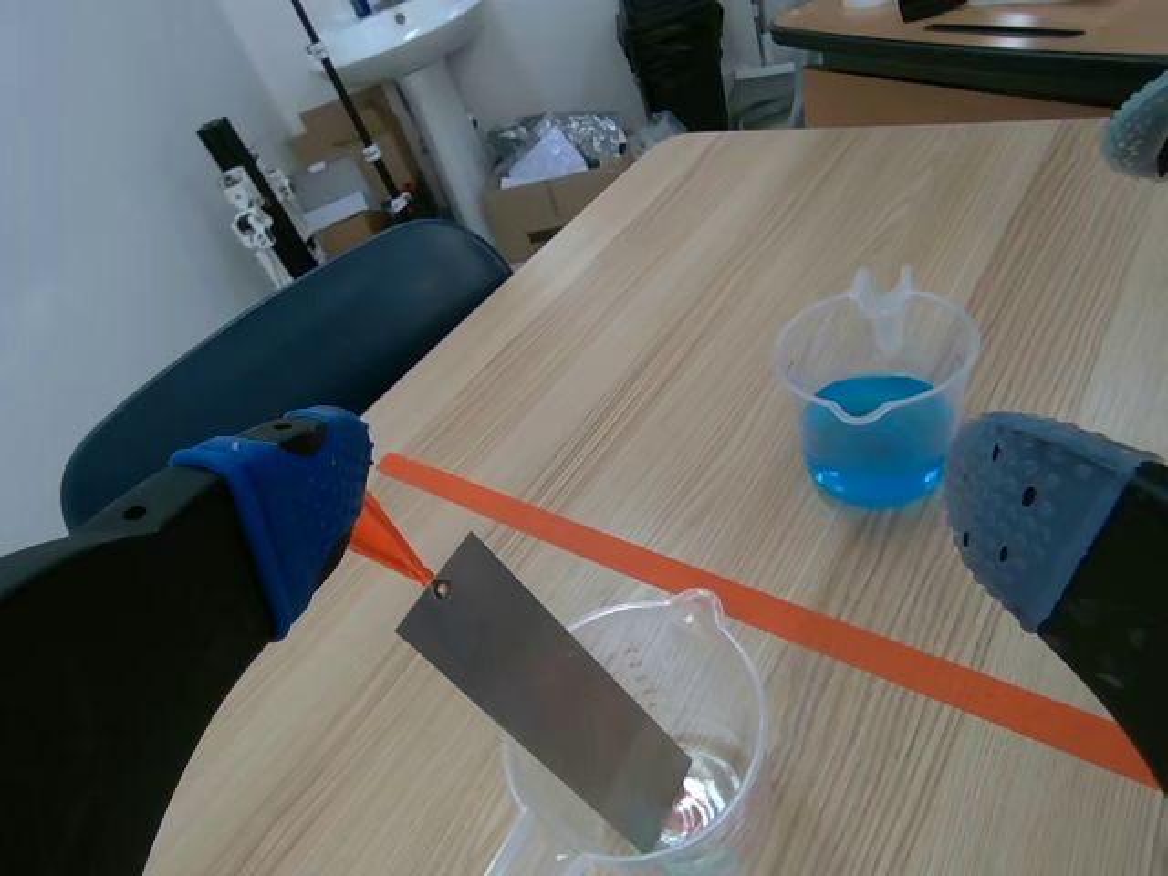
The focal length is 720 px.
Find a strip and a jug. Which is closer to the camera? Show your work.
Strip: pixel (1004, 703), depth: about 29.4 cm
Jug: pixel (873, 364), depth: about 40.5 cm
Depths: 29.4 < 40.5
Closer: strip
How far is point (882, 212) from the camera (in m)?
0.588
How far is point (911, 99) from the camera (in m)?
0.866
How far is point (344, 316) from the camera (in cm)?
65.2
